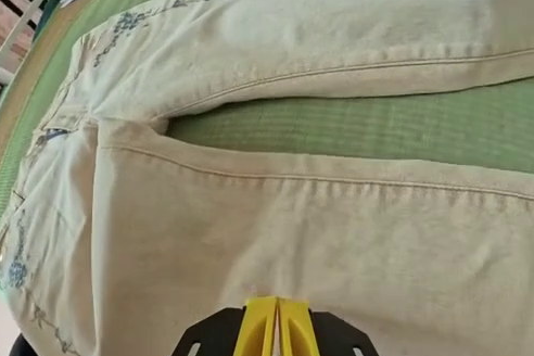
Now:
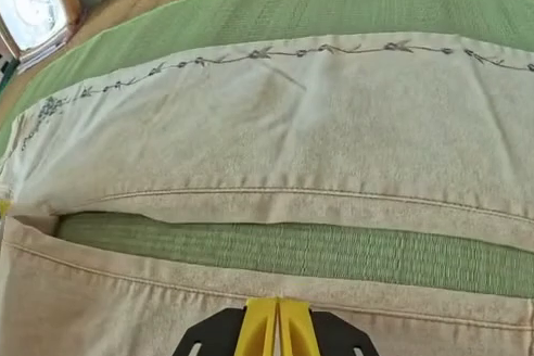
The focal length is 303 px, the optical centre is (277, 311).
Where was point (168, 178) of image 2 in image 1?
[336, 85]
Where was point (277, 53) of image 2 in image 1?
out of view
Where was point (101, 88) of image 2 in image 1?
out of view
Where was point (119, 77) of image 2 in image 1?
out of view
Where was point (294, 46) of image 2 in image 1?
out of view
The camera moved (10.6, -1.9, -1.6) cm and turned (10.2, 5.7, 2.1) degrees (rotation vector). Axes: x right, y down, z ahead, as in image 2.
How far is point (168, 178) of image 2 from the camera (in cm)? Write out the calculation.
In image 1: (336, 85)
Lens distortion: too large to triangulate
Estimated depth ≈ 22.5 cm
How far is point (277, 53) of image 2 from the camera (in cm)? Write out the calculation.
In image 1: out of view, so can't triangulate
Estimated depth ≈ 23.0 cm
